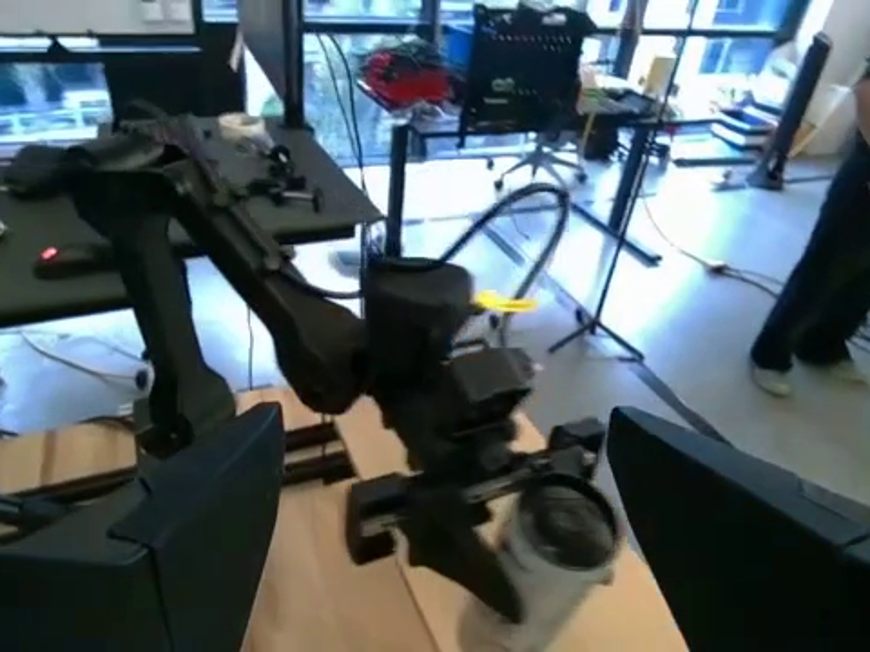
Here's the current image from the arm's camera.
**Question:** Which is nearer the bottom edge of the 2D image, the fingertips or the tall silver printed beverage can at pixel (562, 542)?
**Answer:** The tall silver printed beverage can at pixel (562, 542) is nearer the bottom of the 2D image than the fingertips.

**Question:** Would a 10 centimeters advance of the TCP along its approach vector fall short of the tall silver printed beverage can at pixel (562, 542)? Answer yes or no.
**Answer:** yes

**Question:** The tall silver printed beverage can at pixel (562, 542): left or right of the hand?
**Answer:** Confirmed: right.

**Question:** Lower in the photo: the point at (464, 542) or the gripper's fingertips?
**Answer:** The point at (464, 542) is lower in the photo.

